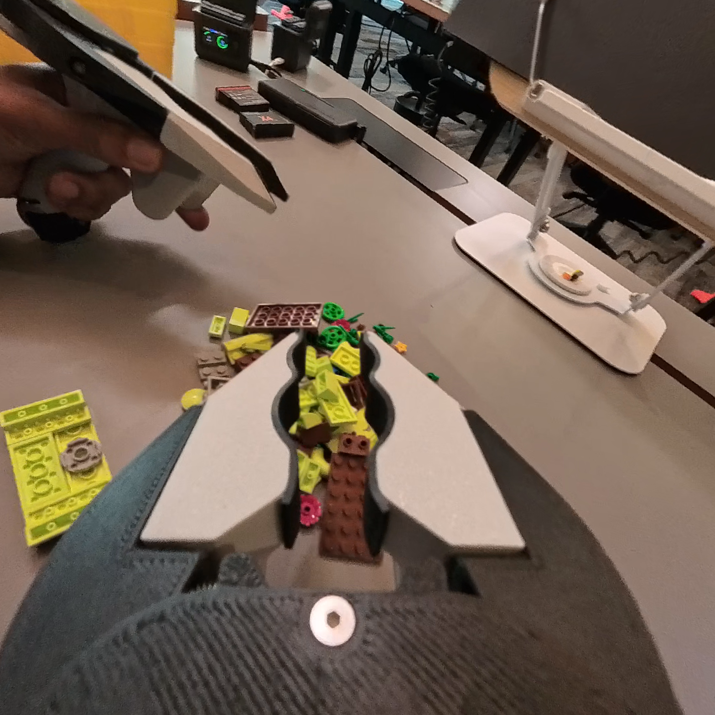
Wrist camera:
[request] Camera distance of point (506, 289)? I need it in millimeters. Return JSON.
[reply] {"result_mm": 386}
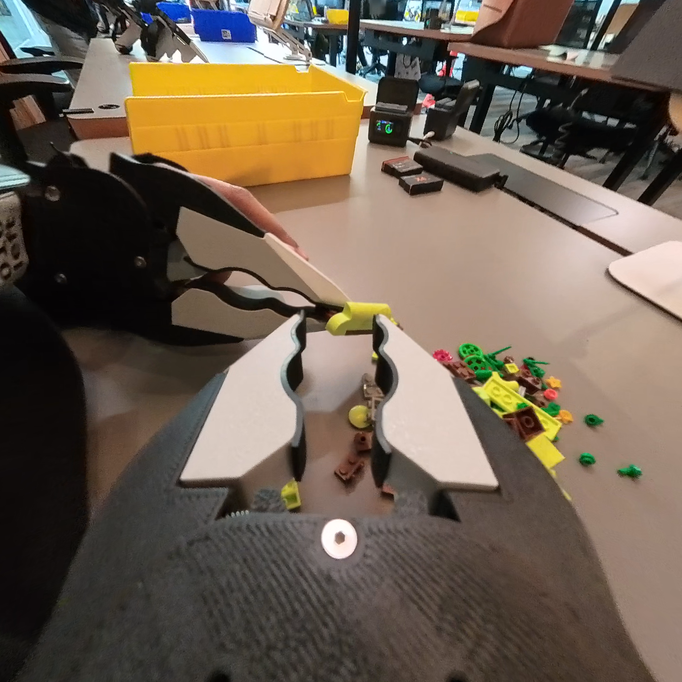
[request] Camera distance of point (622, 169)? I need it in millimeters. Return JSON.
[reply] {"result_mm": 1439}
